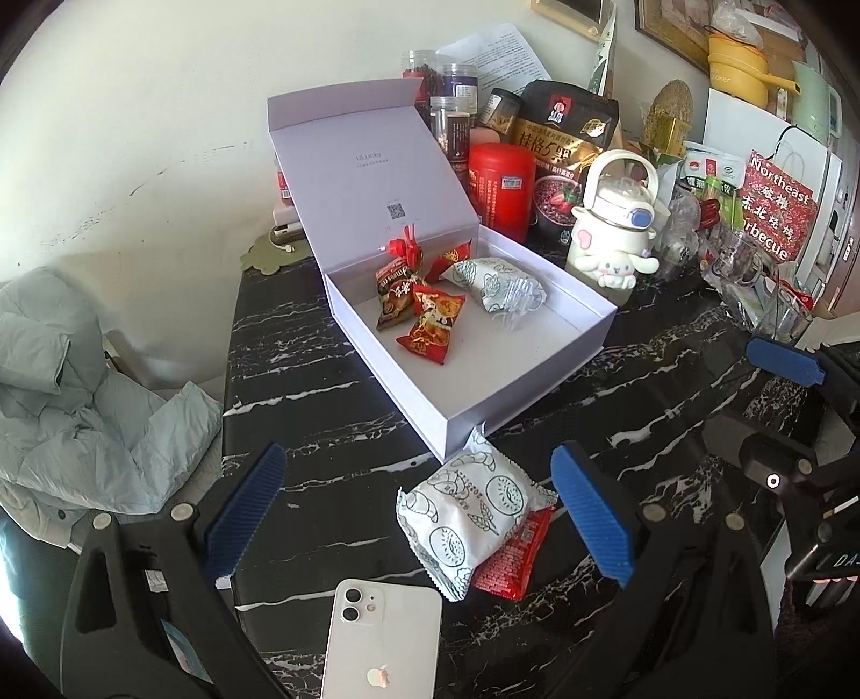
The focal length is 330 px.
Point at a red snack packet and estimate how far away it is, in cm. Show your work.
Location: (428, 338)
Edges: (417, 354), (440, 291)
Size in the image = sqrt((440 - 417)^2 + (354 - 291)^2) = 67 px
Actual size: about 6.6 cm
Distance = focal length * actual size / size in the image = 330 * 6.6 / 67 = 32.5 cm
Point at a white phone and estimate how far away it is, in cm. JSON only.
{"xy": [392, 620], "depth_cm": 15.7}
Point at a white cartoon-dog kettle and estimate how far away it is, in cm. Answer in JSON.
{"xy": [613, 236], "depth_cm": 30.3}
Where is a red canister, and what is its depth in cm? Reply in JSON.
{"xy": [500, 168], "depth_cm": 39.9}
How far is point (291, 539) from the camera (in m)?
0.203
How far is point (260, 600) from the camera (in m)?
0.164
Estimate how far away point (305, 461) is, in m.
0.252
